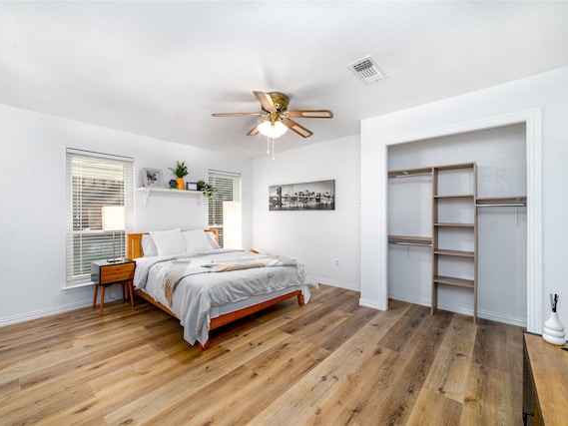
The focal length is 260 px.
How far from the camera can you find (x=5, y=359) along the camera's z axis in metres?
2.31

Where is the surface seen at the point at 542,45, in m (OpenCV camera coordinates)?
(2.03, -1.32, 2.06)

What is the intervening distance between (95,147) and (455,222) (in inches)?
198

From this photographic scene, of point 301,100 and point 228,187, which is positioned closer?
point 301,100

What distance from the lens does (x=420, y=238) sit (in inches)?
139

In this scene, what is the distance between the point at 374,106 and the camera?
3189 mm

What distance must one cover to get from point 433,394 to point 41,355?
10.9ft

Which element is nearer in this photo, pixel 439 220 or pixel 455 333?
pixel 455 333

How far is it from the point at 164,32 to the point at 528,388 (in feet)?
10.2

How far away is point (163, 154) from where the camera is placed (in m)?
4.47

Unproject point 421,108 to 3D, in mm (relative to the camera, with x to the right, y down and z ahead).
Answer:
(1665, -1270, 3173)

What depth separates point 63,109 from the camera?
317cm

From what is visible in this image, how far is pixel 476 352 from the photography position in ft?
7.90

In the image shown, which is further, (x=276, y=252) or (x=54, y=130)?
(x=276, y=252)

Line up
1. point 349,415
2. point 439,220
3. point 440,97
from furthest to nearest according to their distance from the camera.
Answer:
point 439,220
point 440,97
point 349,415

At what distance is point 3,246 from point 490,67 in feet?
17.8

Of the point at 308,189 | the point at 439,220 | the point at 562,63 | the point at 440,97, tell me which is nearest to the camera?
the point at 562,63

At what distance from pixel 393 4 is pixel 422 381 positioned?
8.72ft

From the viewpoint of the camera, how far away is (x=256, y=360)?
2298 millimetres

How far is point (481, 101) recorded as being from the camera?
2.79 meters

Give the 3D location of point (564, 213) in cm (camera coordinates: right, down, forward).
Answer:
(252, 1, 237)

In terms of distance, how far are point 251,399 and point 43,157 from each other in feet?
12.4

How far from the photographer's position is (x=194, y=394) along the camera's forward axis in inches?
73.6
